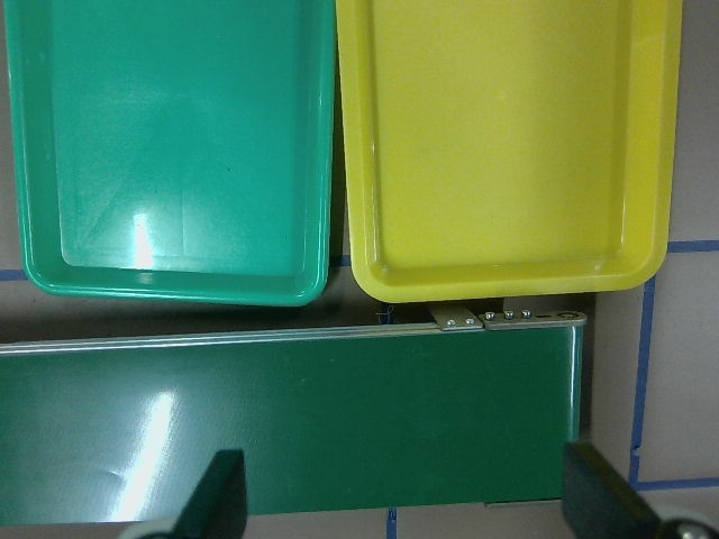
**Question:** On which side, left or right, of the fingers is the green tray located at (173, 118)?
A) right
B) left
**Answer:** B

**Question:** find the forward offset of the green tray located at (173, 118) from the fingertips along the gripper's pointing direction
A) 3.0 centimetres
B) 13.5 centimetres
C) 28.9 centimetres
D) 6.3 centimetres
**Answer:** C

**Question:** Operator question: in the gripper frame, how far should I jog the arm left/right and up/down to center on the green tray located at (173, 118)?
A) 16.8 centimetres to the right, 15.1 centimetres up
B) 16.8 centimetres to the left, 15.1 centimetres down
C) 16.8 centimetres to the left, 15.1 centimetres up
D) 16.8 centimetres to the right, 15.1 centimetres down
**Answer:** C

